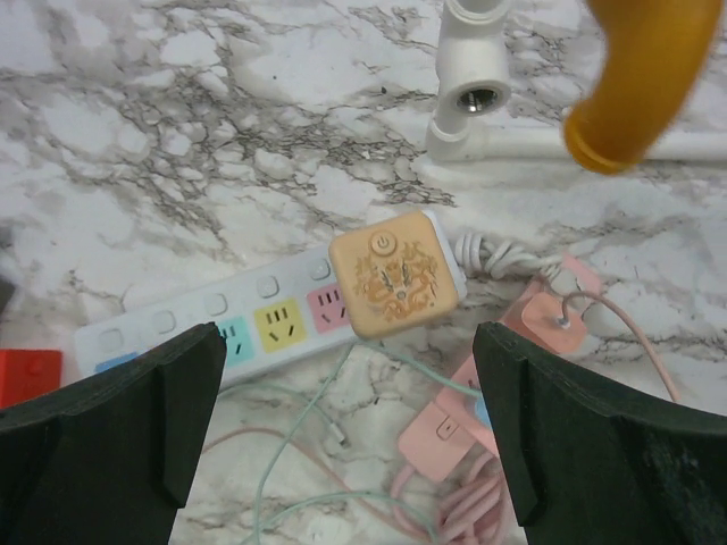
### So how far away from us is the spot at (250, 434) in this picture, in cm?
35.8

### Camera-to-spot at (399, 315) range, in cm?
22.2

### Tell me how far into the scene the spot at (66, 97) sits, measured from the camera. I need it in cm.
41.8

